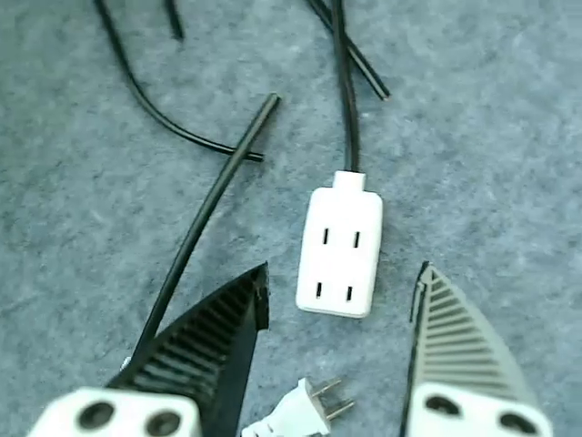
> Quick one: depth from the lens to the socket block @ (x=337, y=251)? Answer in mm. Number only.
160
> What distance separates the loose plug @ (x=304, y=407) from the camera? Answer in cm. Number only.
18.0
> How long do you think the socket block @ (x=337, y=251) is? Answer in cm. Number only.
5.7
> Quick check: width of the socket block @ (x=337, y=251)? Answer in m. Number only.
0.030
